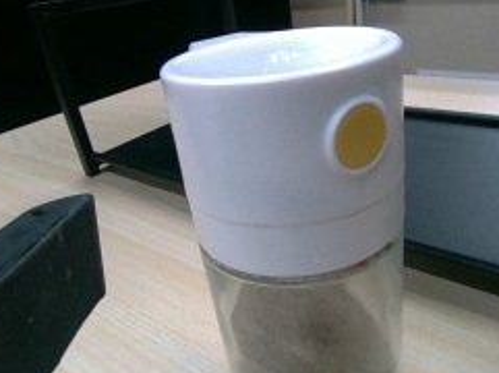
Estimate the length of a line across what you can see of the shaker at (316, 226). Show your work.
Real span ≈ 5.3 cm
Endpoints: (198, 231), (401, 224)
Span in the image = sqrt((401 - 198)^2 + (231 - 224)^2) = 203 px
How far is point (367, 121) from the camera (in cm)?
9.6
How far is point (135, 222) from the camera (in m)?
0.296
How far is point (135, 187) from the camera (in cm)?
34.6
